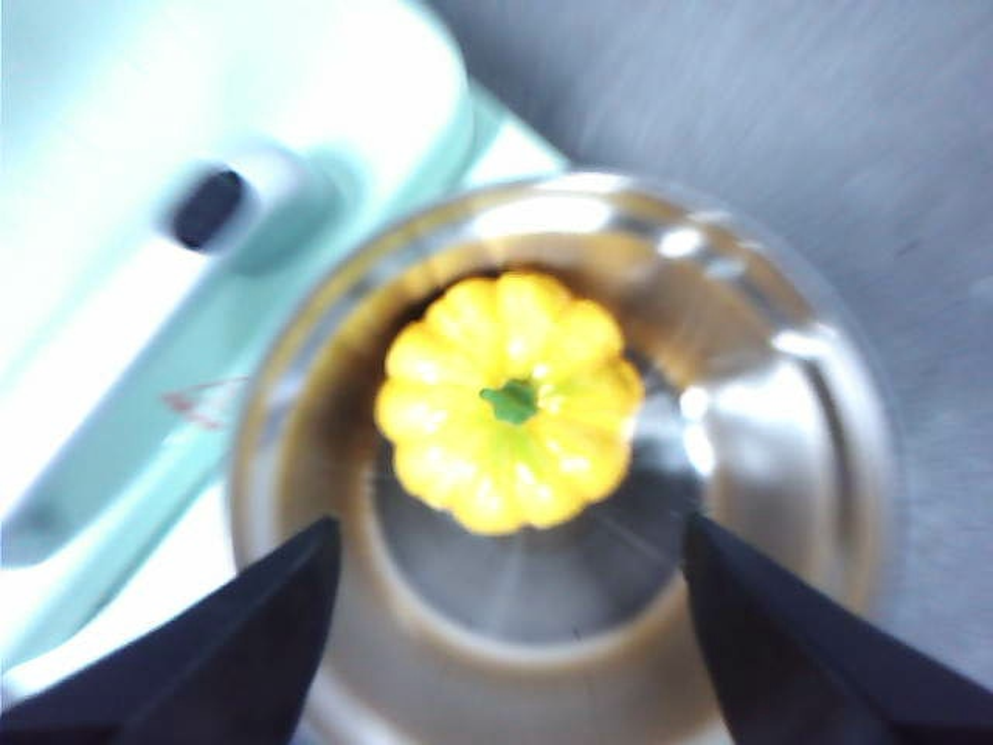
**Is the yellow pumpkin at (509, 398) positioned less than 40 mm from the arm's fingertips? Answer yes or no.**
no

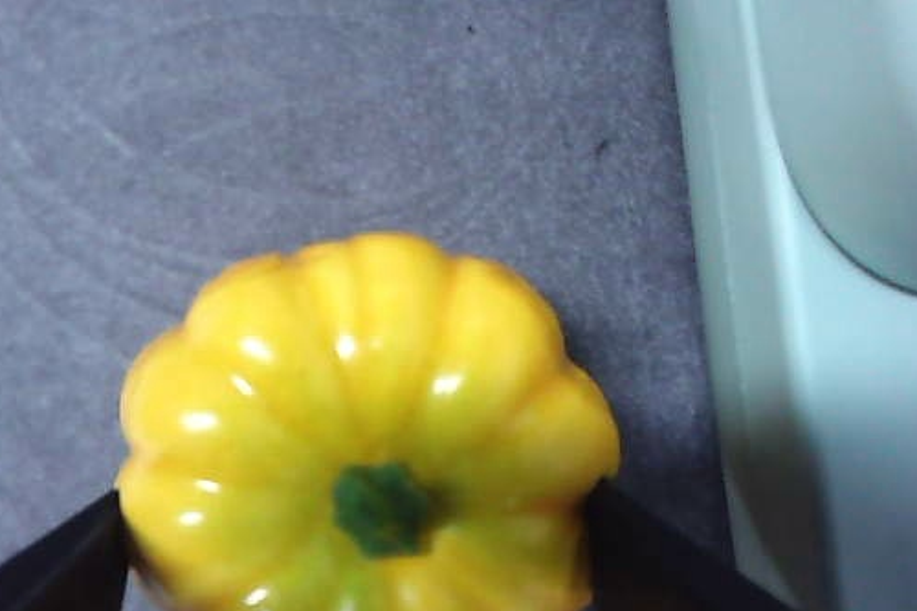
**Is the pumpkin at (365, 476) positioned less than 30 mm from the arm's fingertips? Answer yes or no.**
yes

